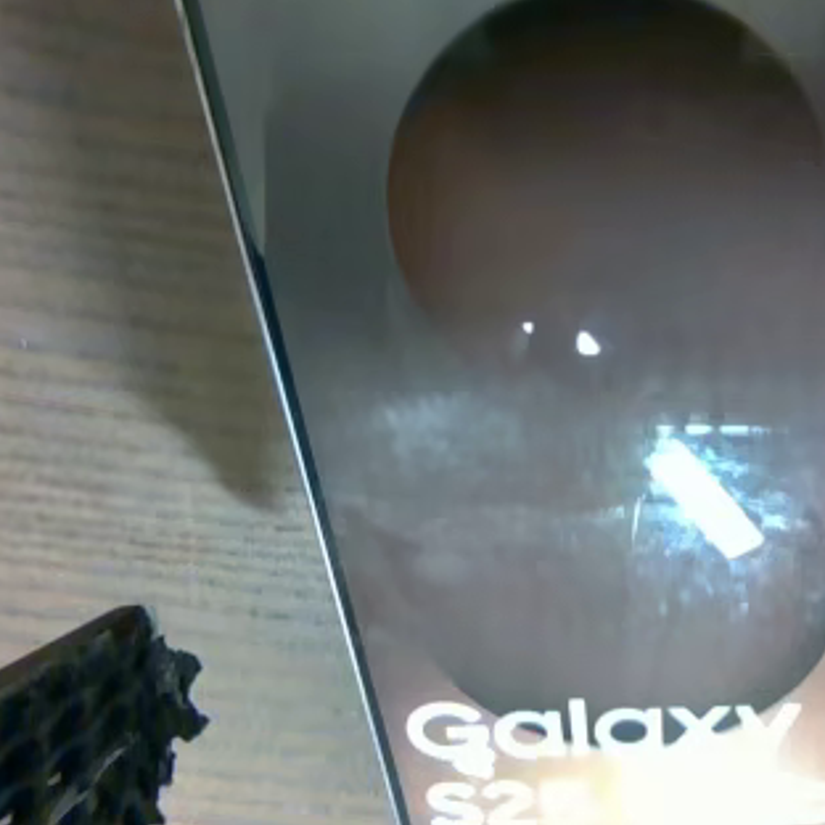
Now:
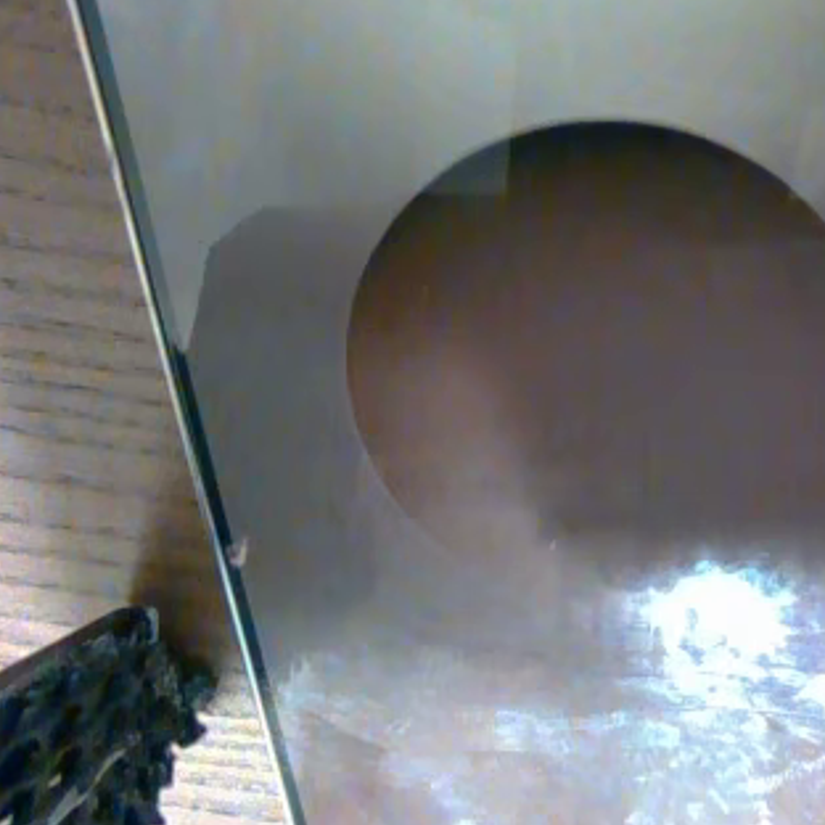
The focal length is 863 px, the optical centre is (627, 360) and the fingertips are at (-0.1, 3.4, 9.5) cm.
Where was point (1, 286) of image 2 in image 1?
[75, 145]
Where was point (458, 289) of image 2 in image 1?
[479, 141]
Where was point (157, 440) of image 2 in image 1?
[219, 284]
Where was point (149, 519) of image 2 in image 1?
[212, 356]
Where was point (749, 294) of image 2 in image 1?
[723, 142]
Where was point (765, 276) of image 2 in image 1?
[737, 121]
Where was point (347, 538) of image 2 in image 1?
[389, 363]
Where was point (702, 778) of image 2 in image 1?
[690, 565]
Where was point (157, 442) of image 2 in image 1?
[219, 286]
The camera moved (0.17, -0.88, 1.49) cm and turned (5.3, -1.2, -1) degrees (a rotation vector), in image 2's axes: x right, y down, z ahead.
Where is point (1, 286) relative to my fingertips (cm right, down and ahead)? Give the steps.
Same point in image 1: (75, 145)
Lens distortion: small
With the camera's turn undone = (75, 145) rotated by (-5.3, 1.2, 1) degrees = (113, 221)
Parallax in x = 113 − 1 = 112 px
Pixels from centre = 113 − 627 = -514 px
Depth = (focal length × move right − pixels from centre × move ahead) / parallax = (863 × 0.17 − (-514) × 1.49) / 112 = (146.71 − (-765.86)) / 112 = 912.57 / 112 = 8.1 cm
Right of the camera = (x − centre x) × depth / focal length = (1 − 627) × 8.1 / 863 = -5.9 cm
Down from the camera = (y − centre y) × depth / focal length = (286 − 360) × 8.1 / 863 = -0.7 cm
Offset = (right, down, depth) − fingertips = (-5.9, -0.7, 8.1) − (-0.1, 3.4, 9.5) = (-5.8, -4.1, -1.4) cm
Between the fingers? no
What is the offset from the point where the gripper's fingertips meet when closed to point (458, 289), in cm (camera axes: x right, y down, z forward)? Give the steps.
Same point in image 1: (479, 141)
Lens distortion: small
With the camera's turn undone = (479, 141) rotated by (-5.3, 1.2, 1) degrees = (503, 223)
Parallax in y = 223 − 289 = -66 px
Pixels from centre = 223 − 360 = -137 px
Depth = (focal length × move down − pixels from centre × move ahead) / parallax = (863 × (-0.88) − (-137) × 1.49) / (-66) = (-759.44 − (-204.13)) / (-66) = -555.31 / (-66) = 8.4 cm
Right of the camera = (x − centre x) × depth / focal length = (458 − 627) × 8.4 / 863 = -1.6 cm
Down from the camera = (y − centre y) × depth / focal length = (289 − 360) × 8.4 / 863 = -0.7 cm
Offset = (right, down, depth) − fingertips = (-1.6, -0.7, 8.4) − (-0.1, 3.4, 9.5) = (-1.5, -4.1, -1.1) cm
Between the fingers? no
